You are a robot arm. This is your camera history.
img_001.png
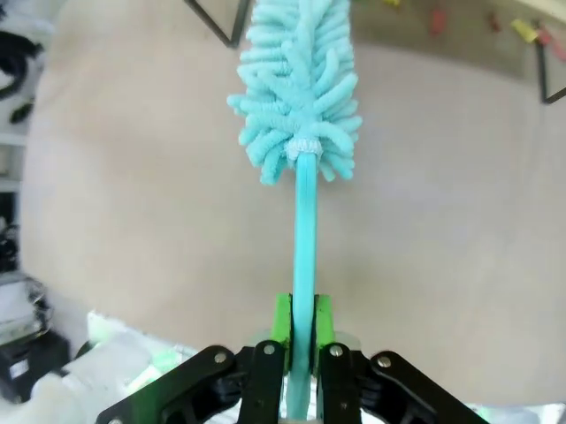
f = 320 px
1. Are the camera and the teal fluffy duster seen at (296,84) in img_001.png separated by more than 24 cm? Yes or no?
No.
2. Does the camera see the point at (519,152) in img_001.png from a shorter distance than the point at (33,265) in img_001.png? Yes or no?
Yes.
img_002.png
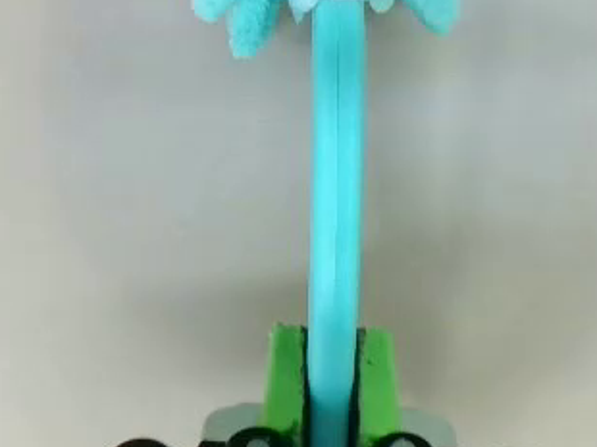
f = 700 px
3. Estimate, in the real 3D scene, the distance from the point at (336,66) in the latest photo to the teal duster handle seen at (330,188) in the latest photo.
2.2 cm.
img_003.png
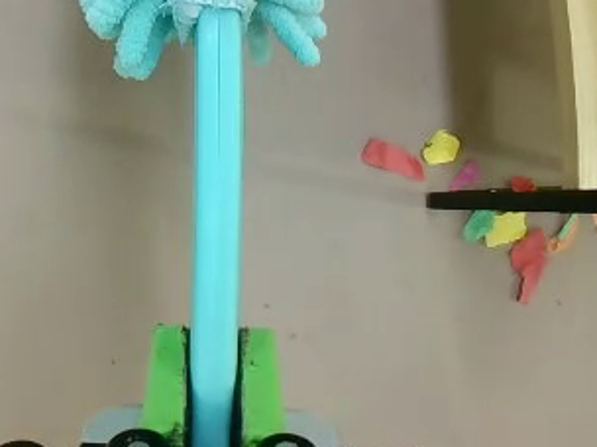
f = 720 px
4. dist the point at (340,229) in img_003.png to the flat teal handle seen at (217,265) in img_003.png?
31.1 cm.
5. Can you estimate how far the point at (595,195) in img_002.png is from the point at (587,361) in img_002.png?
5.4 cm.
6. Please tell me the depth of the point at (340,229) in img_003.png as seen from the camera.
44.1 cm.
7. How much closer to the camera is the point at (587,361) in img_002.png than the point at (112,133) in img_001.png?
22.2 cm.
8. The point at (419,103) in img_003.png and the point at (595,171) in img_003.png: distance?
17.6 cm.
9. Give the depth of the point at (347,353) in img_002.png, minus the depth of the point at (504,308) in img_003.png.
-33.5 cm.
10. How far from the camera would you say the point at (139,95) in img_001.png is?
41.1 cm.
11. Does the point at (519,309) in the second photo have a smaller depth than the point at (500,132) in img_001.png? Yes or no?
Yes.
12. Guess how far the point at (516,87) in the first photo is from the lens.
25.4 cm.
